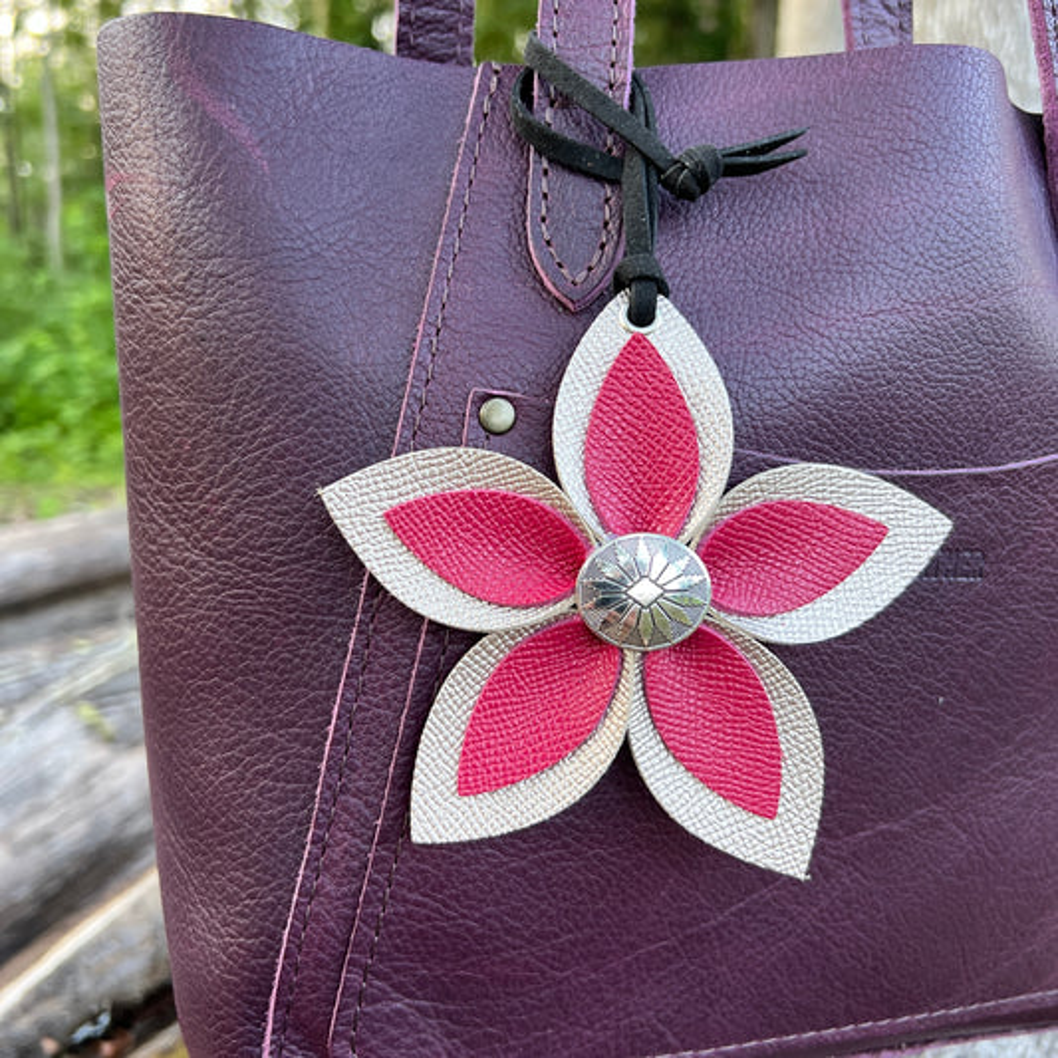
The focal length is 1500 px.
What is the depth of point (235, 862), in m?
0.289
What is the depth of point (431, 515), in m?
0.282
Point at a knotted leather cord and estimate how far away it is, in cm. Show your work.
Pixel: (634, 163)
Endpoints: (523, 70), (691, 201)
Size in pixels = √((691 - 523)² + (201 - 70)²) = 213 px
Physical size ≈ 4.1 cm
Distance = focal length · physical size / size in pixels = 1500 · 4.1 / 213 = 28.9 cm
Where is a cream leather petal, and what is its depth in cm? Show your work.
Pixel: (429, 481)
Endpoints: (328, 487), (570, 594)
Size in pixels = √((570 - 328)² + (594 - 487)²) = 265 px
Physical size ≈ 5.0 cm
Distance = focal length · physical size / size in pixels = 1500 · 5.0 / 265 = 28.3 cm
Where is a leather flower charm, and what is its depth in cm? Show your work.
Pixel: (634, 602)
Endpoints: (390, 590), (902, 590)
Size in pixels = 902 - 390 = 512 px
Physical size ≈ 9.9 cm
Distance = focal length · physical size / size in pixels = 1500 · 9.9 / 512 = 29.0 cm
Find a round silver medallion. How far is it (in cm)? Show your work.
Pixel: (644, 592)
Endpoints: (578, 592), (709, 592)
Size in pixels = 709 - 578 = 131 px
Physical size ≈ 2.4 cm
Distance = focal length · physical size / size in pixels = 1500 · 2.4 / 131 = 27.5 cm
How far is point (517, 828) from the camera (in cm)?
28.7
